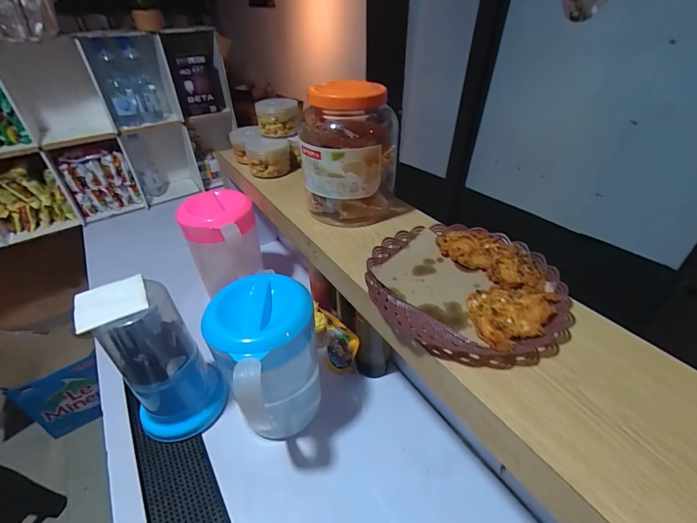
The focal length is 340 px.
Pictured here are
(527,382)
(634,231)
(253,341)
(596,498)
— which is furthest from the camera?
(634,231)

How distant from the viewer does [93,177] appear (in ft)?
3.637

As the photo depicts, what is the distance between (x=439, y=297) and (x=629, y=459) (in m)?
0.219

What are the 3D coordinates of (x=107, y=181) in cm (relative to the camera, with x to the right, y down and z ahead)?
(-80.6, -26.6, 113.4)

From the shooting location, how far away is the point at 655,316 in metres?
1.169

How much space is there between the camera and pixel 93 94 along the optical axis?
3.210ft

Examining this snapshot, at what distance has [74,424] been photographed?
137.9 cm

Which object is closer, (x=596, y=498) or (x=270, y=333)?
(x=596, y=498)

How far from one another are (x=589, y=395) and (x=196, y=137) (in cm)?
135.5

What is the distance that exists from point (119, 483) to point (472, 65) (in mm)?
2069

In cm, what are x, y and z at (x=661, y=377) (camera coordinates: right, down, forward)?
(30.9, 11.5, 33.6)

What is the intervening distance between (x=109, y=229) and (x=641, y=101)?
2.293m

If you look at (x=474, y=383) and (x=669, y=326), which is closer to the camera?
(x=474, y=383)

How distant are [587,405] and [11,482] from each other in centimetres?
171.0

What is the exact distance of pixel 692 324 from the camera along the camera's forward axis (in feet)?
3.590

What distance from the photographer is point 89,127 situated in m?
1.041

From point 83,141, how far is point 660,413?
145.1 centimetres

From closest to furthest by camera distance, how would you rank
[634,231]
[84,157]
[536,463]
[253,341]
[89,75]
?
[536,463] → [253,341] → [89,75] → [84,157] → [634,231]

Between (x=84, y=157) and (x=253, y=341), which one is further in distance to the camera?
(x=84, y=157)

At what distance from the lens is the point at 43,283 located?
1315 millimetres

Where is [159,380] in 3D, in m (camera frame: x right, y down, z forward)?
(-0.286, 0.181, 0.514)

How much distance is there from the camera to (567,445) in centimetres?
28.4

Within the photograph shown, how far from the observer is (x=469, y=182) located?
209.6 centimetres
